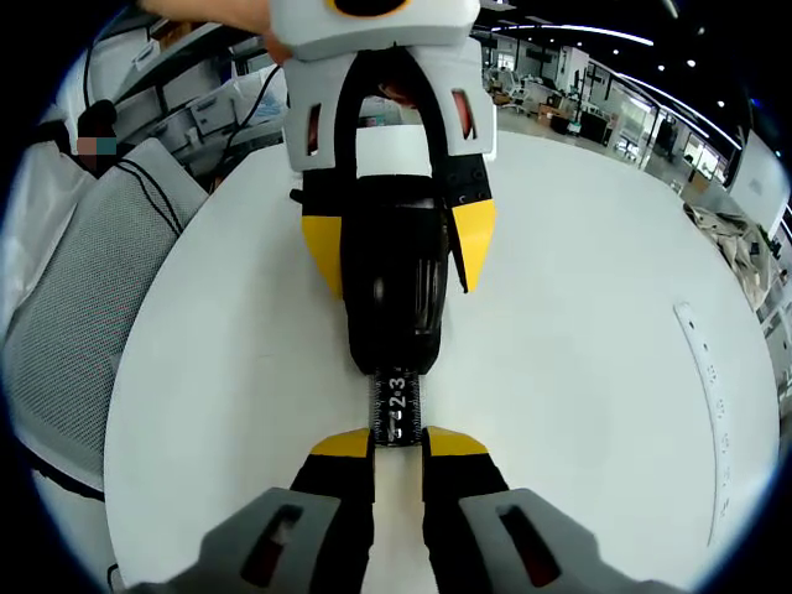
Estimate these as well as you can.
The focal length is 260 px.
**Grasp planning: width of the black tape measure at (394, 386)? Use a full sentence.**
The breadth of the black tape measure at (394, 386) is about 0.023 meters.

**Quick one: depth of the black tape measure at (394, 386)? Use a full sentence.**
In camera coordinates, the black tape measure at (394, 386) has a depth of 0.118 meters.

